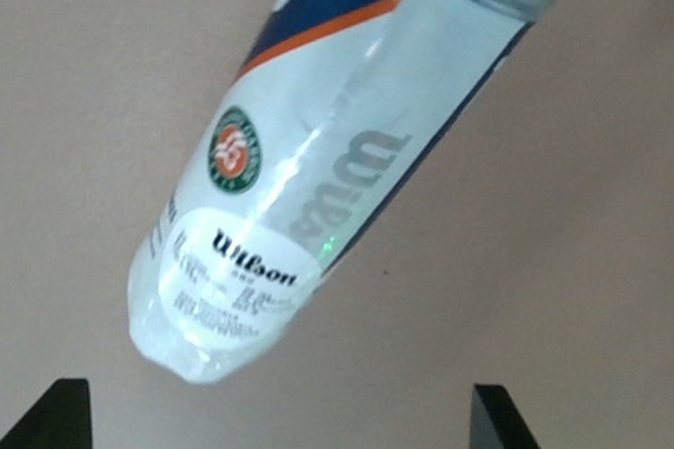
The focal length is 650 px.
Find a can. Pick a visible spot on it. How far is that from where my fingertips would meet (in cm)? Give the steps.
Where the fingertips would meet: at (281, 420), depth ≈ 16.4 cm
Can: at (334, 119), depth ≈ 19.4 cm
Ahead = object depth - fingertip depth = 19.4 - 16.4 = 3.0 cm
Right of the fingertips ≈ 1.4 cm
Down from the fingertips ≈ -7.9 cm
Total distance = √(ahead² + right² + down²) = √(3.0² + 1.4² + (-7.9)²) = 8.6 cm
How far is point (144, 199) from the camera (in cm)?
32.0
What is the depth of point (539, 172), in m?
0.275
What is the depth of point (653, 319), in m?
0.305
